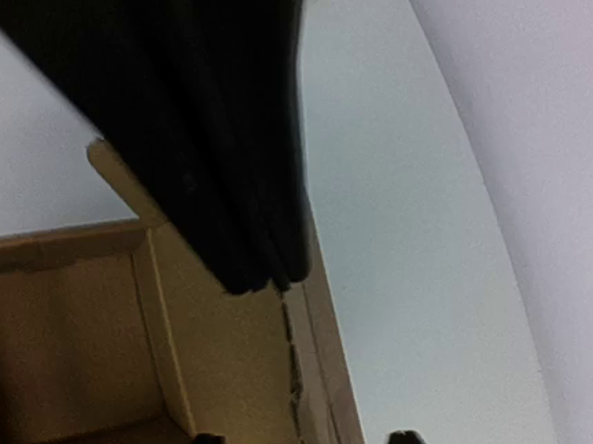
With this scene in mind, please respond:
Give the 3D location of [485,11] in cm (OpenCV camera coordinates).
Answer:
(25.0, -28.1, 55.1)

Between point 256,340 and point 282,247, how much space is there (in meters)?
0.114

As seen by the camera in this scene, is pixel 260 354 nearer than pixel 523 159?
Yes

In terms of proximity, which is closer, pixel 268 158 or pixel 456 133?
pixel 268 158

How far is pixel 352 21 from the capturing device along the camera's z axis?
1.647ft

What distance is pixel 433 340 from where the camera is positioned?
43.2 centimetres

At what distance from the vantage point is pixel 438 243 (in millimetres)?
480

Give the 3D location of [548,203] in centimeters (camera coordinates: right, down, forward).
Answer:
(32.1, -2.3, 54.3)

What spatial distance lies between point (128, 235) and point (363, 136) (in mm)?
281

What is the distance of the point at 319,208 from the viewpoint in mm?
389

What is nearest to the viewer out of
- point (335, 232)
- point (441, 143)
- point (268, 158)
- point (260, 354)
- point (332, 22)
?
point (268, 158)

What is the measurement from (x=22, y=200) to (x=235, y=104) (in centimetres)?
25.1

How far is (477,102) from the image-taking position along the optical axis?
592mm

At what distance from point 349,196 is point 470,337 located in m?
0.211

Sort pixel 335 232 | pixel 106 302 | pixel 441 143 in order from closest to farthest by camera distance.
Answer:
pixel 106 302 < pixel 335 232 < pixel 441 143

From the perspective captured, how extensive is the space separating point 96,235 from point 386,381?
27.1 cm

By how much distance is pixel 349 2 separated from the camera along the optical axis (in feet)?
1.670

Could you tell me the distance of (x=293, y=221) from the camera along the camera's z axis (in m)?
0.062

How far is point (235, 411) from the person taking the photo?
0.621 feet

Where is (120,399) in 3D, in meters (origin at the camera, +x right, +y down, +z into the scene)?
(-0.103, 0.104, 0.250)

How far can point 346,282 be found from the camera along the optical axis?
1.258 ft

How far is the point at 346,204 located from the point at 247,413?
254mm

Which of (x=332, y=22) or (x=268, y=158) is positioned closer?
(x=268, y=158)
